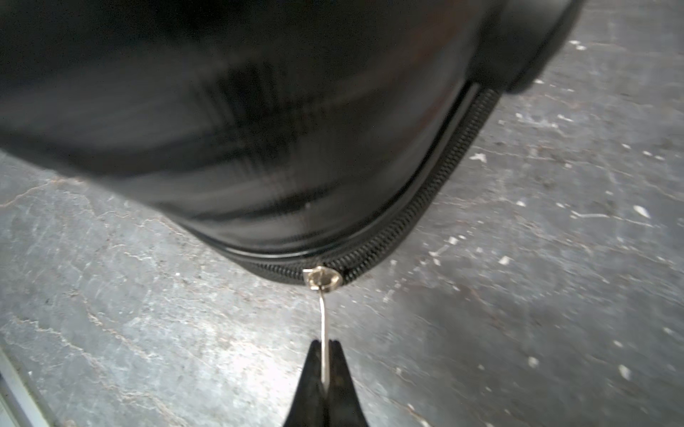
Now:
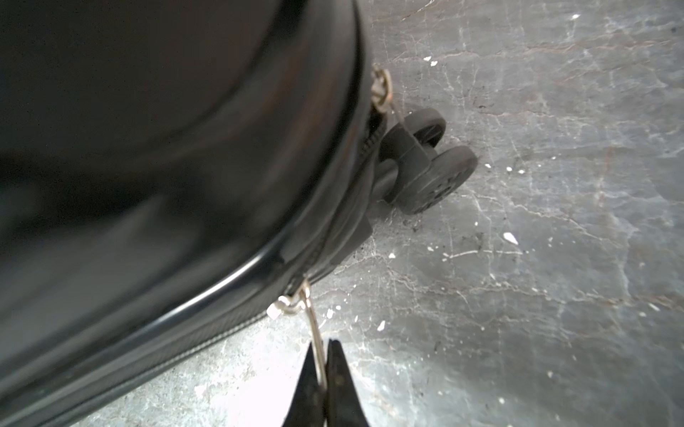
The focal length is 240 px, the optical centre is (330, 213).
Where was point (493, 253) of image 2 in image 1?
[623, 220]
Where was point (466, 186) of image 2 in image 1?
[601, 158]
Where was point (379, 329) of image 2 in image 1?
[503, 262]
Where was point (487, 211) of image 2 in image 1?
[620, 184]
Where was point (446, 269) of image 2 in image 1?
[574, 225]
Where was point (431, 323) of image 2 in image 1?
[555, 267]
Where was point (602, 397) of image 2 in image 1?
out of view
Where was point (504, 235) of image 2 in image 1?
[635, 207]
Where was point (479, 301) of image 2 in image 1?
[604, 258]
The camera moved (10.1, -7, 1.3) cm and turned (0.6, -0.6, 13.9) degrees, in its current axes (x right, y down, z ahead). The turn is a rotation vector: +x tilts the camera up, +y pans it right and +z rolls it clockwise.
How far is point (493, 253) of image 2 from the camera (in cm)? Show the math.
In image 1: (623, 220)
Lens distortion: small
With the camera's turn undone = (623, 220) rotated by (-0.6, 0.6, -13.9) degrees = (622, 151)
Disparity in x = 622 - 493 = 129 px
Pixels from centre = 622 - 330 = 292 px
Depth = (focal length * move right - pixels from centre * move ahead) / disparity = (240 * 10.1 - 292 * 1.3) / 129 = (2424 - 379.6) / 129 = 2044.4 / 129 = 15.8 cm
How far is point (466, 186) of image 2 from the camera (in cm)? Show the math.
In image 1: (601, 158)
Lens distortion: small
With the camera's turn undone = (601, 158) rotated by (-0.6, 0.6, -13.9) degrees = (585, 96)
Disparity in x = 585 - 466 = 119 px
Pixels from centre = 585 - 330 = 255 px
Depth = (focal length * move right - pixels from centre * move ahead) / disparity = (240 * 10.1 - 255 * 1.3) / 119 = (2424 - 331.5) / 119 = 2092.5 / 119 = 17.6 cm
